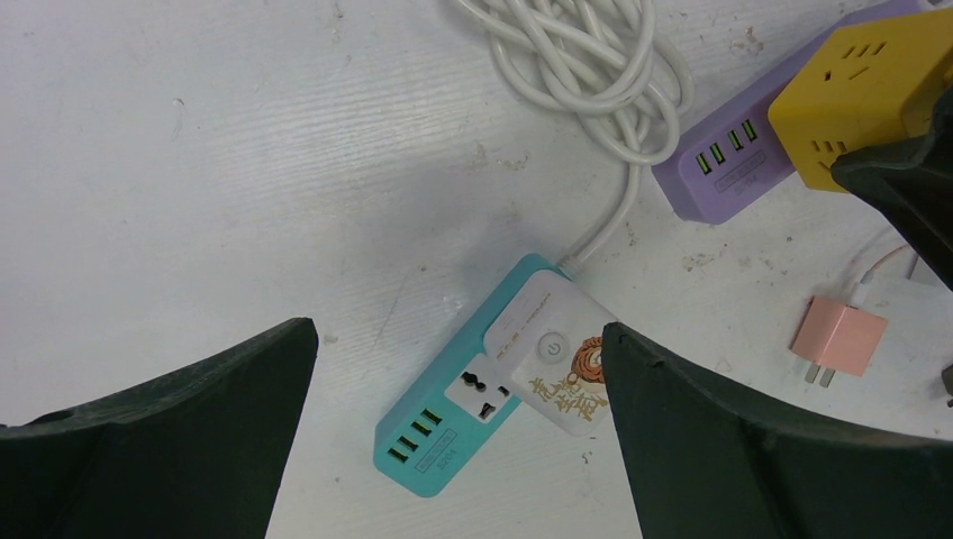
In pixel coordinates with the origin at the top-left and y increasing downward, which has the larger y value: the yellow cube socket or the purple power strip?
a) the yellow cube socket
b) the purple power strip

b) the purple power strip

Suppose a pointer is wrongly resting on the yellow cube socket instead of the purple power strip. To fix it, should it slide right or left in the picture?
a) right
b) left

b) left

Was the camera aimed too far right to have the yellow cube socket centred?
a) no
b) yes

a) no

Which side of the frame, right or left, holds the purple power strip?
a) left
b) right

b) right

